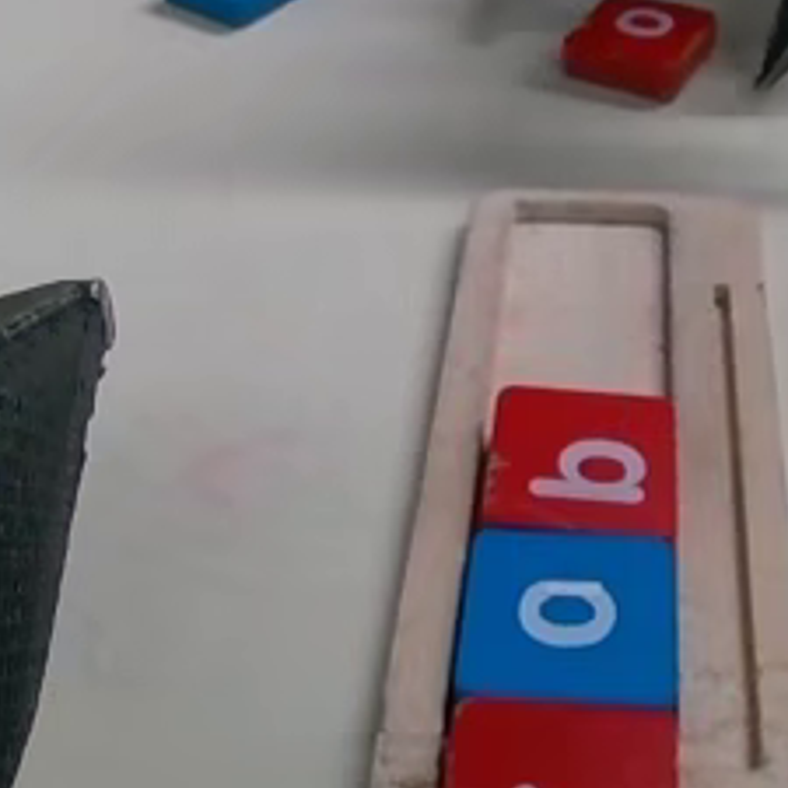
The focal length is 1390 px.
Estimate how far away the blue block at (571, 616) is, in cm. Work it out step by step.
True size ≈ 3.1 cm
Edge pixels: (465, 610), (678, 624)
Size in the image = √((678 − 465)² + (624 − 610)²) = 213 px
Distance from the camera = focal length × true size / size in the image = 1390 × 3.1 / 213 = 20.2 cm
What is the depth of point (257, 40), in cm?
37.5
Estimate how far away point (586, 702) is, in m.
0.193
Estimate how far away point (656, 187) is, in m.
0.319
